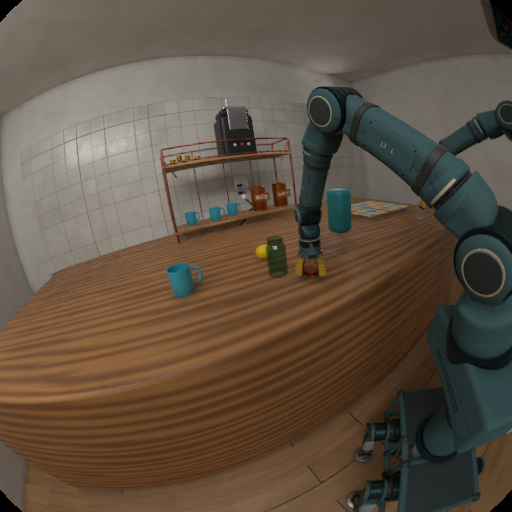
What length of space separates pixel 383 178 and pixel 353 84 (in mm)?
1586

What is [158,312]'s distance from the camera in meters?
0.60

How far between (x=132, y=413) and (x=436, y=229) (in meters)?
1.64

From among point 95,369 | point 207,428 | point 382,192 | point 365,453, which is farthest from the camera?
point 382,192

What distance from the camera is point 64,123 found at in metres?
1.07

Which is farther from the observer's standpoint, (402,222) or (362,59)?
(362,59)

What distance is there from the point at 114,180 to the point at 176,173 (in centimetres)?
56.8

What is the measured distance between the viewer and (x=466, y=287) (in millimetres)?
186

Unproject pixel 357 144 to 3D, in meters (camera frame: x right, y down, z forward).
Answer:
(0.175, -0.193, 0.296)

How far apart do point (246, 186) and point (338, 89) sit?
65.36 inches

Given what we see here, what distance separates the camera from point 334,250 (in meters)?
0.88

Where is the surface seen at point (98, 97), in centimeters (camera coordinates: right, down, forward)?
(-147.1, -148.0, 114.5)

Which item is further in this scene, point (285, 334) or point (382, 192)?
point (382, 192)

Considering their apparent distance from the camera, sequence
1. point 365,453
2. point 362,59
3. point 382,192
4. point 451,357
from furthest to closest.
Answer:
point 382,192
point 362,59
point 365,453
point 451,357

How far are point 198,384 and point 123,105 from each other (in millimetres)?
2194

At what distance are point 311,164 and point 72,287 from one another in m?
1.35

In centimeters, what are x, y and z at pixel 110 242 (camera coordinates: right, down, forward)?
(-130.0, -12.1, 155.3)

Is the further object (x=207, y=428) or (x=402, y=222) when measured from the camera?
(x=402, y=222)

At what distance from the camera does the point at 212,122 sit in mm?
1646

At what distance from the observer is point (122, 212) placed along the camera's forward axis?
1540 millimetres

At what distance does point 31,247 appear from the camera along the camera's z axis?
47.42 inches

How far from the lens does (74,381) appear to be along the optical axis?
311mm

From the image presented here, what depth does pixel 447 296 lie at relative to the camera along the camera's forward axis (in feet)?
4.83
